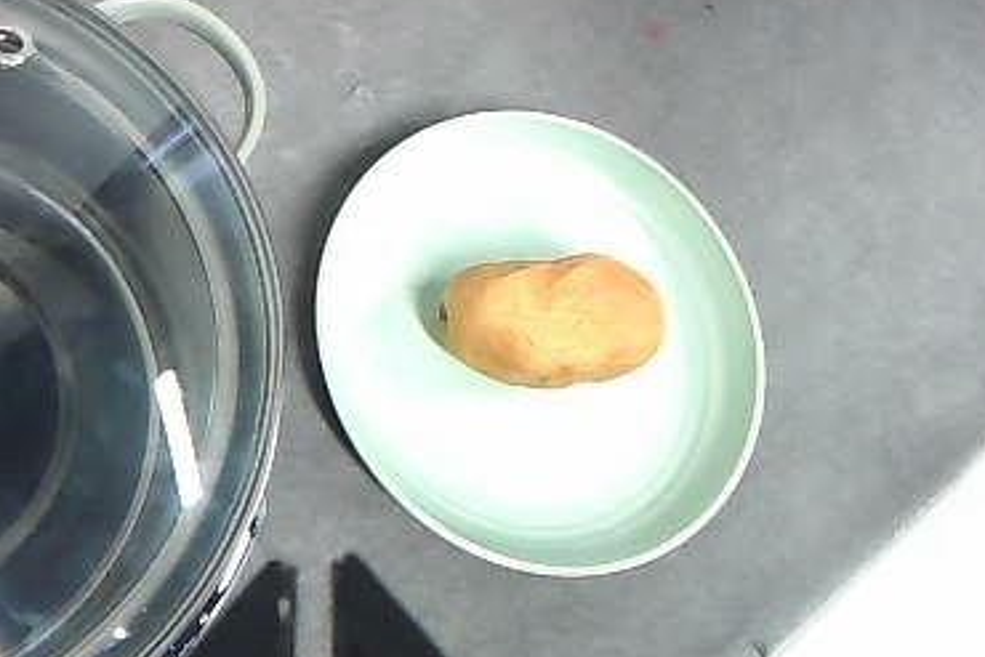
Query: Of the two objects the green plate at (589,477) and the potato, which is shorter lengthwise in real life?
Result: The potato
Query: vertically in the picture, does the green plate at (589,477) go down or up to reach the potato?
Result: Up
